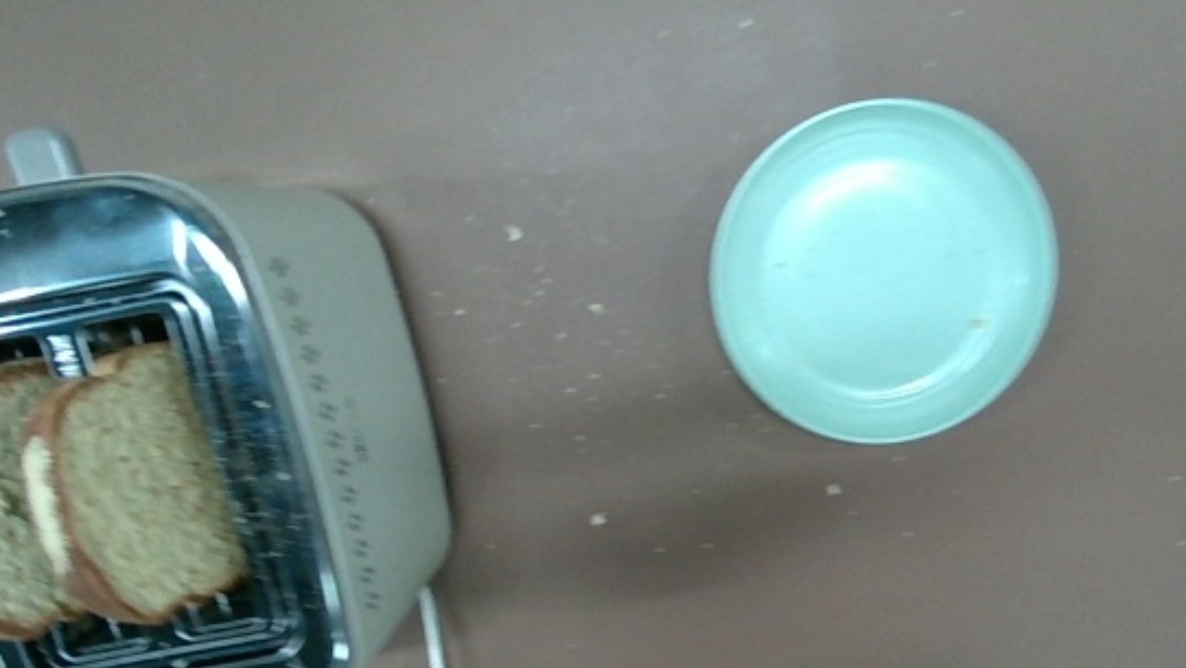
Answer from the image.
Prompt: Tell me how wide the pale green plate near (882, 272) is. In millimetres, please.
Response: 204 millimeters.

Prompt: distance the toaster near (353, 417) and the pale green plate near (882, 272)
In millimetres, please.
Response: 306 millimeters.

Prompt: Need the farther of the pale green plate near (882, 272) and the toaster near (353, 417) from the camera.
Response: The pale green plate.

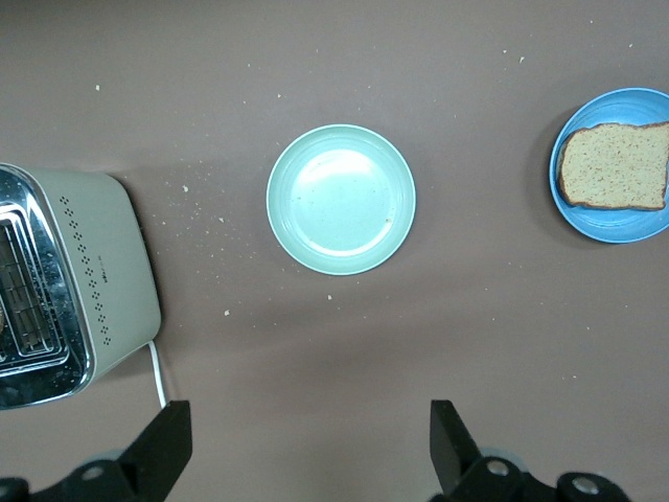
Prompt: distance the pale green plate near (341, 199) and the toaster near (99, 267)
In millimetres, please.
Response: 304 millimeters.

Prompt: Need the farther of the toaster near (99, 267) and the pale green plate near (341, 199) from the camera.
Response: The pale green plate.

